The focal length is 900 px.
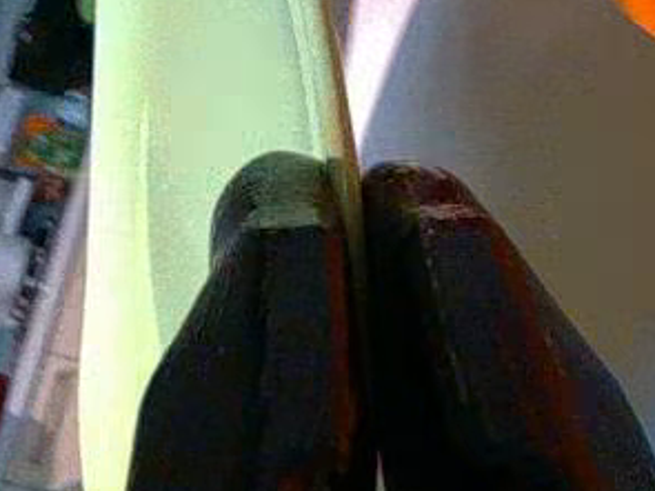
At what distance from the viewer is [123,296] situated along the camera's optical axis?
0.238 meters

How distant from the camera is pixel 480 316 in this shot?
0.070 meters

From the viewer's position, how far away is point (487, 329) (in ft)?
0.225

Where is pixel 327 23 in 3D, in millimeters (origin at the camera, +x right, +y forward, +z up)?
(0, 97, 24)

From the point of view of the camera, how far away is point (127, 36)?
9.13 inches

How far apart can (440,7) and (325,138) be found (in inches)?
8.94

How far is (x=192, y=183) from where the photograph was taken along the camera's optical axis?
0.668 feet

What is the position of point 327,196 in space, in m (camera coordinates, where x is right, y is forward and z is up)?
(0.000, 0.086, 0.005)

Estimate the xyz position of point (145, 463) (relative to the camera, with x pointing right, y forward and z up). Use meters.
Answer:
(-0.013, 0.065, -0.015)

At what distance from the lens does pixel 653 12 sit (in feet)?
0.355

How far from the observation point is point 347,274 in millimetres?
80

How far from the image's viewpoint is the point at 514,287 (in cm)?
7.2

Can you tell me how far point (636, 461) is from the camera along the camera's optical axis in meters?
0.067
